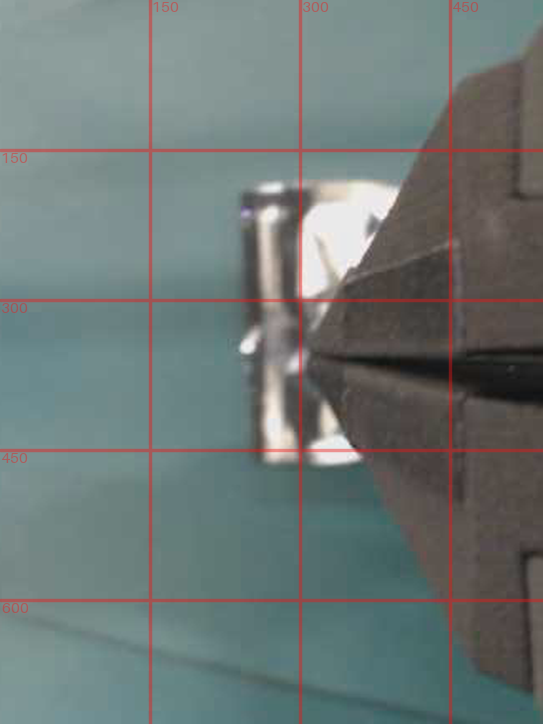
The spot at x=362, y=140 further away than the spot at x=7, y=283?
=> no
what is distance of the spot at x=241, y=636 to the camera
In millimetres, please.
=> 458
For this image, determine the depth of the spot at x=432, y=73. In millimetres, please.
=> 386
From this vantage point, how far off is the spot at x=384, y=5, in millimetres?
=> 400
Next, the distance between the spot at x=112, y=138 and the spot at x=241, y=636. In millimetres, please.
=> 233
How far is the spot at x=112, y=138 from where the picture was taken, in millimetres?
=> 492
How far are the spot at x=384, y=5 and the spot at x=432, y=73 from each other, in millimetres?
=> 37
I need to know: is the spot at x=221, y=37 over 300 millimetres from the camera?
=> yes
